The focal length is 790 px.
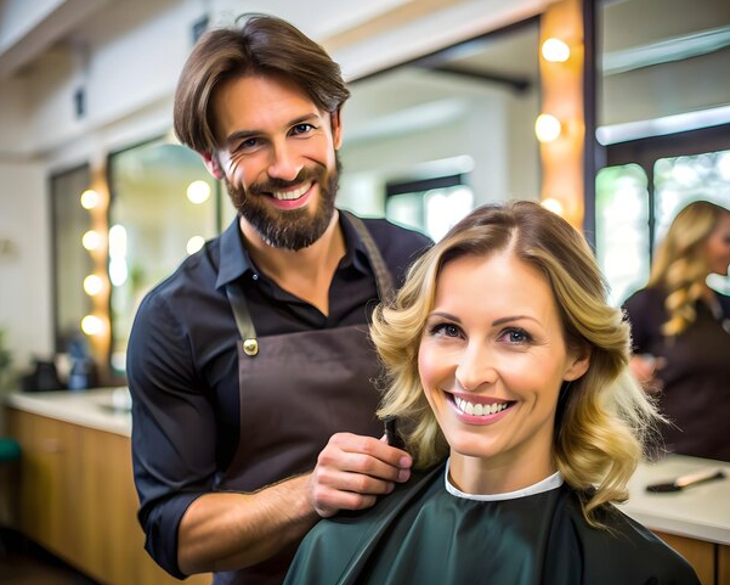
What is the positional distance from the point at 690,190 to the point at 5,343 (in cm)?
455

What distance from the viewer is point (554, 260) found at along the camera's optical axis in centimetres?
118

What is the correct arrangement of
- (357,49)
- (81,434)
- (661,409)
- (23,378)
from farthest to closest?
(23,378)
(81,434)
(357,49)
(661,409)

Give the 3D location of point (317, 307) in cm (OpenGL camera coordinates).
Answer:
(-10, -3, -165)

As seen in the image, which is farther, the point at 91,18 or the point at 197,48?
the point at 91,18

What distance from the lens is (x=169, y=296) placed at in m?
1.57

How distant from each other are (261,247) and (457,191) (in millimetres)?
5315

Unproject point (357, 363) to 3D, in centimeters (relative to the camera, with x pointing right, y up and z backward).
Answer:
(-2, -15, -164)

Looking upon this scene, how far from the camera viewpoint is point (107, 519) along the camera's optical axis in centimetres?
392

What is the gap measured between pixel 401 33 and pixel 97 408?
2.63 metres

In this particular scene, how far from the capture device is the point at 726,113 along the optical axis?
2.95 meters

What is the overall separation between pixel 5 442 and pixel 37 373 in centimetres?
48

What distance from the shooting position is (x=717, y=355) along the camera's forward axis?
8.79ft

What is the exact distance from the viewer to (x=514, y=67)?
18.4ft

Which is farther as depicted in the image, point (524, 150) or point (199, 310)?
point (524, 150)

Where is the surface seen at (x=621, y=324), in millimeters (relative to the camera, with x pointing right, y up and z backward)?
(404, -50, -1245)

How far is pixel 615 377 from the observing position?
49.9 inches

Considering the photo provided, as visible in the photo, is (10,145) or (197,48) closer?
(197,48)

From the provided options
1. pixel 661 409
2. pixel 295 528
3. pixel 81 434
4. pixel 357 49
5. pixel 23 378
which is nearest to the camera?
pixel 295 528

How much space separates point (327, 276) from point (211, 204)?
9.15ft

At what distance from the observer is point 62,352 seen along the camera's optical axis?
18.5ft

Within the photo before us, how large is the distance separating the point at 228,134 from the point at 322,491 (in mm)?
665

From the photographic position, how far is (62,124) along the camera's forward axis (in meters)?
5.23
